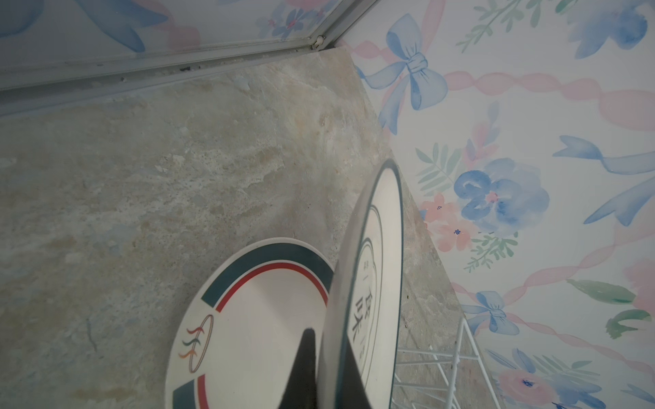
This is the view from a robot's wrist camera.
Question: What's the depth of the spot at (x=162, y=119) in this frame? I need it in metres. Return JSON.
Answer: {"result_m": 0.185}

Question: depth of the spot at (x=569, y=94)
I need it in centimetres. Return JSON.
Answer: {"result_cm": 32.6}

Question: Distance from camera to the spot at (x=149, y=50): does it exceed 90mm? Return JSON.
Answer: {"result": true}

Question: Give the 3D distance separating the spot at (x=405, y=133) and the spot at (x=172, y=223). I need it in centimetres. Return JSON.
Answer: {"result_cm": 42.8}

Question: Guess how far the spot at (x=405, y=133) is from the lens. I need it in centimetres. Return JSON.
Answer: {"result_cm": 45.9}

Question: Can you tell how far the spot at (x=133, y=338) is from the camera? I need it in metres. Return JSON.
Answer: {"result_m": 0.149}

